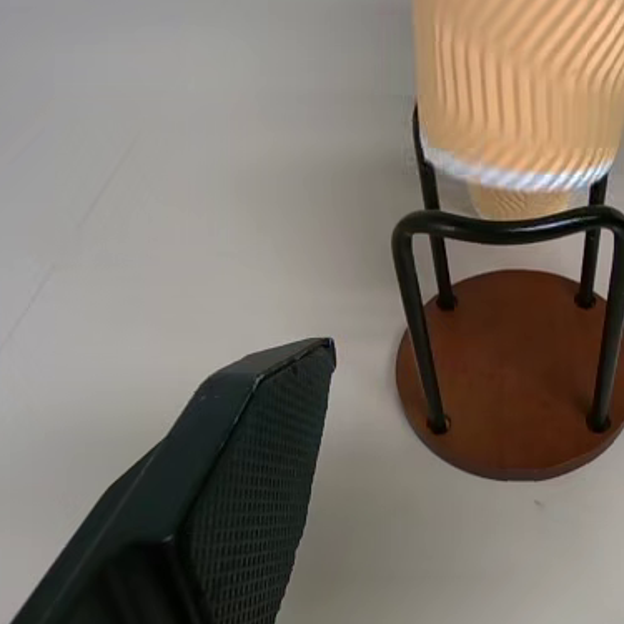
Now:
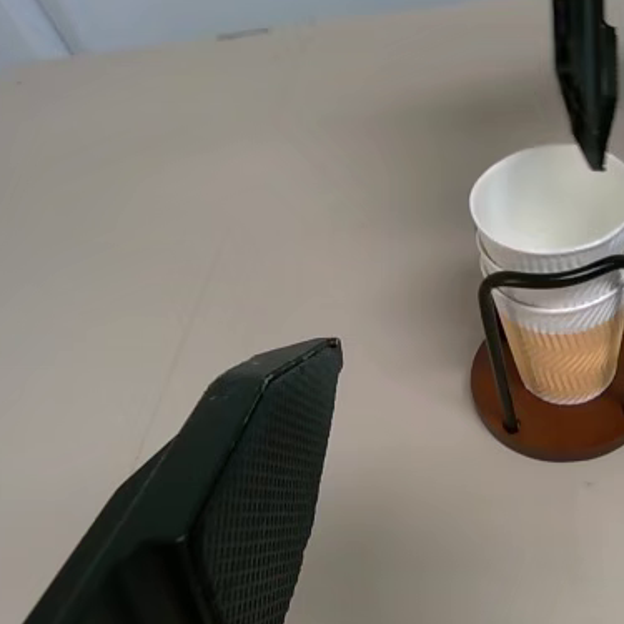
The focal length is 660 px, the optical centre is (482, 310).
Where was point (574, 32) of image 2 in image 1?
out of view
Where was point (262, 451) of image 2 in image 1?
on the gripper
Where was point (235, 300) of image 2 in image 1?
[121, 226]
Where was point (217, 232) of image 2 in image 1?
[117, 141]
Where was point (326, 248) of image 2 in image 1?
[245, 173]
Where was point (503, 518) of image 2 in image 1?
[413, 549]
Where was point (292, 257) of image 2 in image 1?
[201, 180]
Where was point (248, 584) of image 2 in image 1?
on the gripper
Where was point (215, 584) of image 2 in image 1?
on the gripper
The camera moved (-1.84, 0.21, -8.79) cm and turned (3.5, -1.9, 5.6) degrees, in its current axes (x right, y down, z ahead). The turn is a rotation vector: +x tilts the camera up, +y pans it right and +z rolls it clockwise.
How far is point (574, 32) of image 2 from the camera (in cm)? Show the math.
Match in image 1: out of view, so can't triangulate
Depth ≈ 23.7 cm
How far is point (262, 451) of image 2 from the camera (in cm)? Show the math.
Match in image 1: it moves with the camera, so can't triangulate
Depth ≈ 7.3 cm
